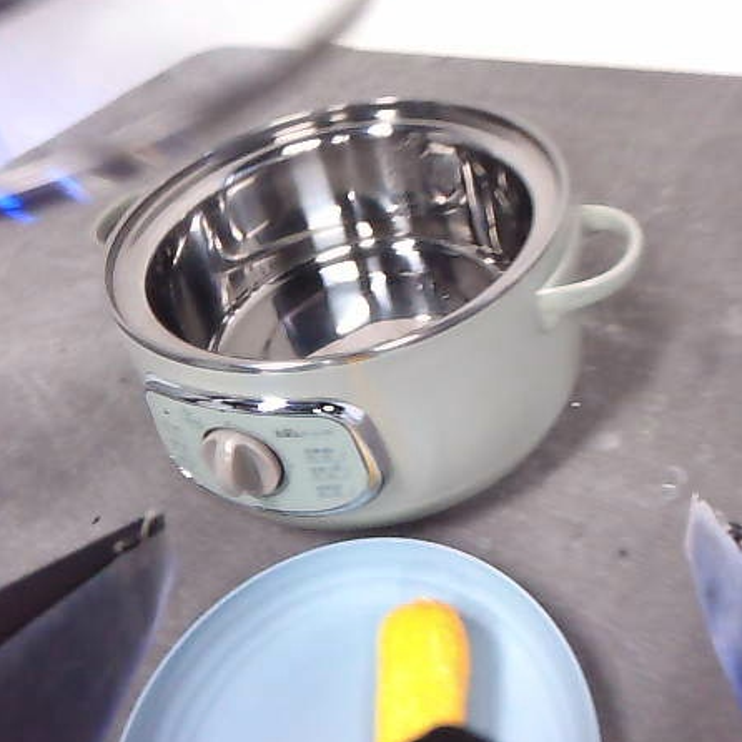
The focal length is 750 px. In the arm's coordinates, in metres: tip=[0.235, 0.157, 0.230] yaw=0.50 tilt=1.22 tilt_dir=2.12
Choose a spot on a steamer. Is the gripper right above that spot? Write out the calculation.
Steamer: at (455, 410)
Where the gripper would land: below the image
Error right in the image ≈ -0.005 m
Error up in the image ≈ 0.162 m
Image right, in the arm's axes = (cos(yaw), sin(yaw)) = (cos(0.50), sin(0.50)) = (0.878, 0.479)
Image up, in the arm's axes = (-sin(yaw), cos(yaw)) = (-0.479, 0.878)
Move = error right × image right + error up × image up = -0.005 × (0.878, 0.479) + 0.162 × (-0.479, 0.878) = (-0.082, 0.140) m
New position = tip + move = (0.235, 0.157) + (-0.082, 0.140) = (0.153, 0.297) m
Length of the move = √((-0.082)² + 0.140²) = 0.162 m
Lined up (within 0.02 m)? 0.162 ≥ 0.02, so no
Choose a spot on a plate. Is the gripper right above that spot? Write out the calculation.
Plate: at (257, 689)
Where the gripper would land: below the image
Error right in the image ≈ -0.106 m
Error up in the image ≈ 0.083 m
Image right, in the arm's axes = (cos(yaw), sin(yaw)) = (cos(0.50), sin(0.50)) = (0.878, 0.479)
Image up, in the arm's axes = (-sin(yaw), cos(yaw)) = (-0.479, 0.878)
Move = error right × image right + error up × image up = -0.106 × (0.878, 0.479) + 0.083 × (-0.479, 0.878) = (-0.133, 0.022) m
New position = tip + move = (0.235, 0.157) + (-0.133, 0.022) = (0.102, 0.179) m
Length of the move = √((-0.133)² + 0.022²) = 0.135 m
Lined up (within 0.02 m)? 0.135 ≥ 0.02, so no
